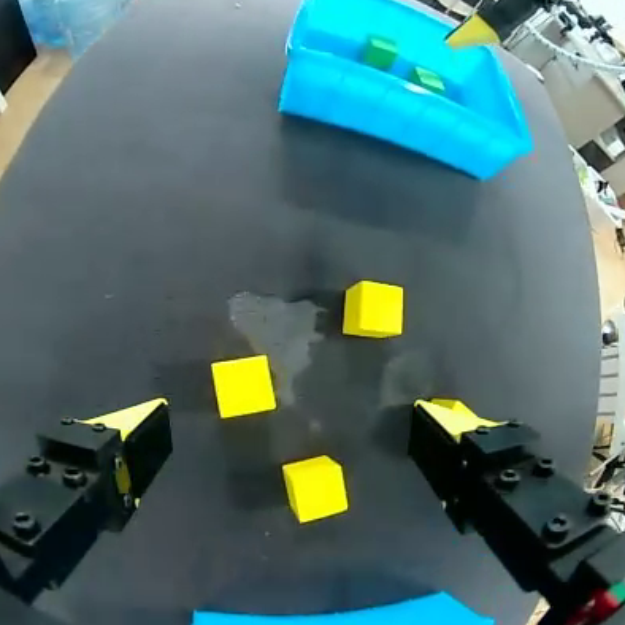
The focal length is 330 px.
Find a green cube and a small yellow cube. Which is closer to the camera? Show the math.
Green cube: pixel (378, 54), depth ≈ 27.1 cm
Small yellow cube: pixel (245, 389), depth ≈ 17.3 cm
Compare the depths: 17.3 < 27.1
Closer: small yellow cube
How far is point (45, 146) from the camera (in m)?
0.21
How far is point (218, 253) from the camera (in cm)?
21.7
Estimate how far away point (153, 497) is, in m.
0.17
